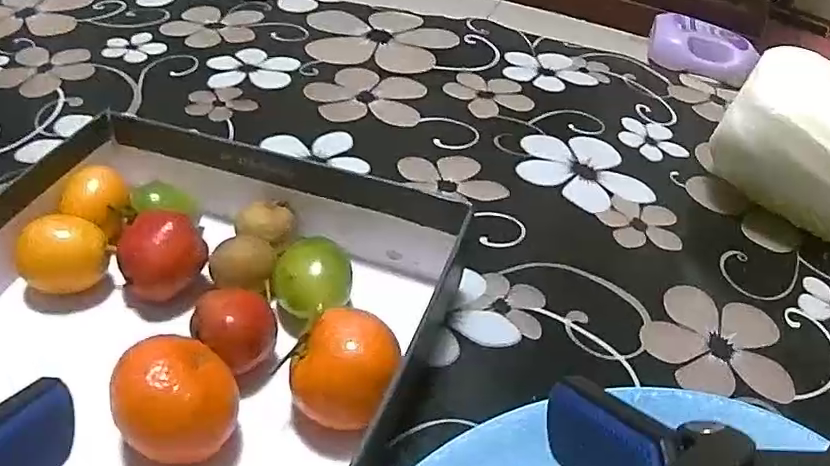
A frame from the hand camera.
teleop here, will the orange at [175, 393] fit between the pads at 2.7 inches open? Return JSON.
=> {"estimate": true}
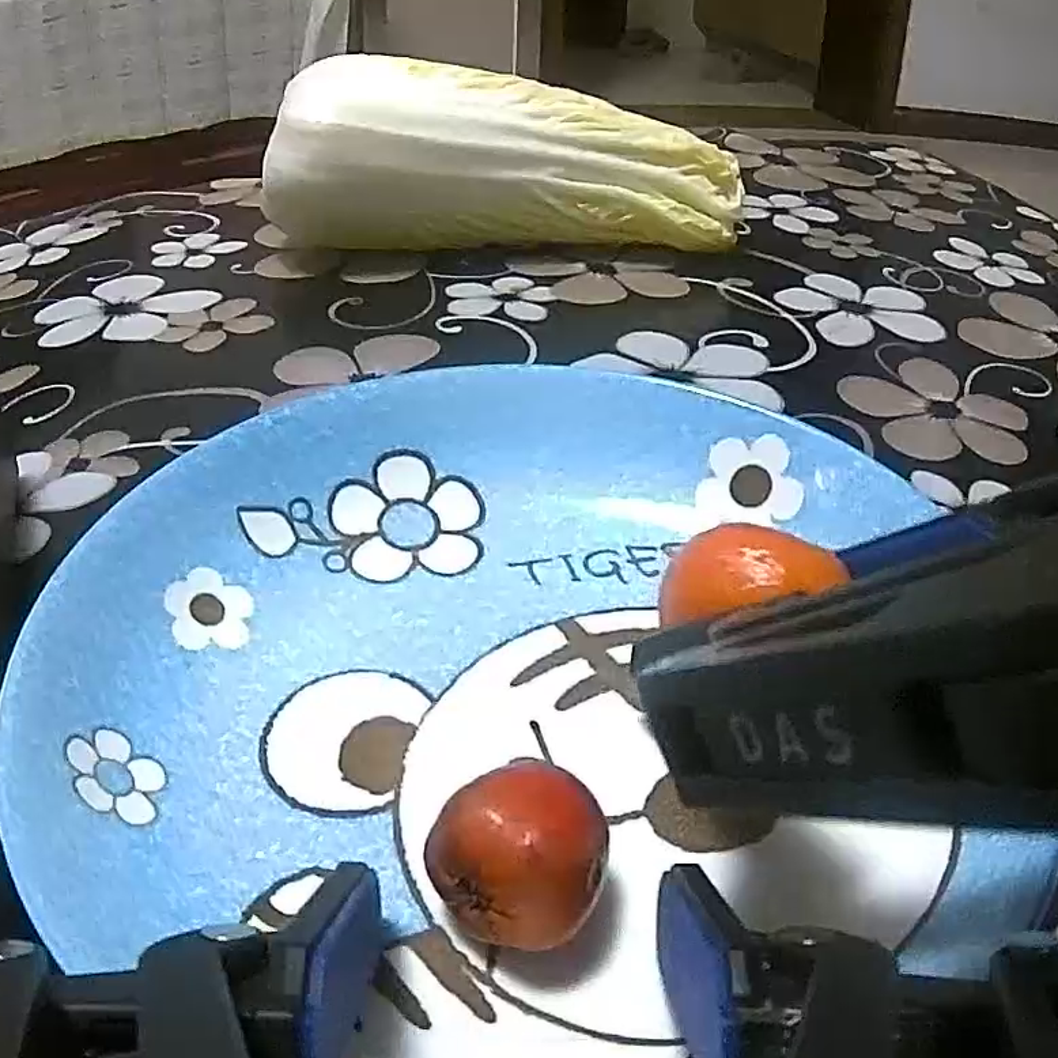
teleop here, will the small red fruit at [518, 843] fit between the pads at 2 inches open? Return JSON.
=> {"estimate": true}
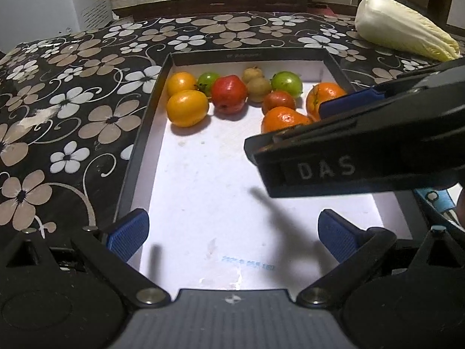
teleop here, will the larger red fruit fit between the pads at 0.55 inches open? Return JSON.
=> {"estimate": false}
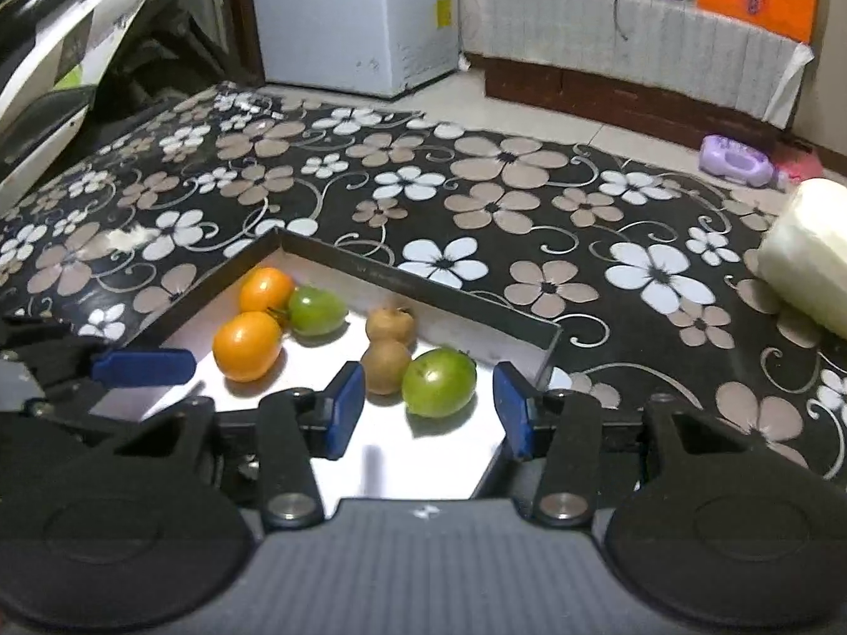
teleop here, will the green fruit at [440, 381] fit between the pads at 0.6 inches open? Return JSON.
=> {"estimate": false}
